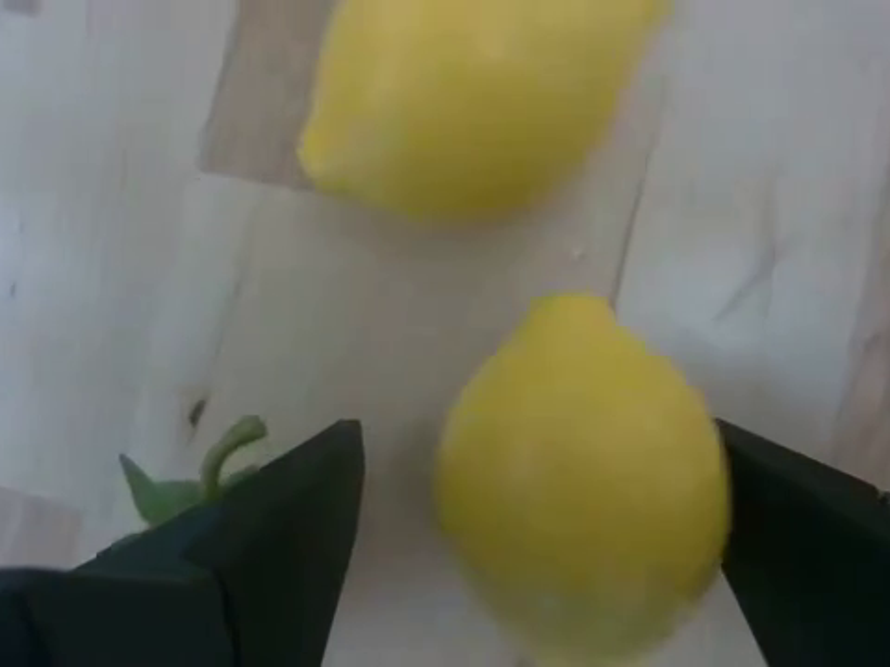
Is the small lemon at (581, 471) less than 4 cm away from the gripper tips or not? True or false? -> true
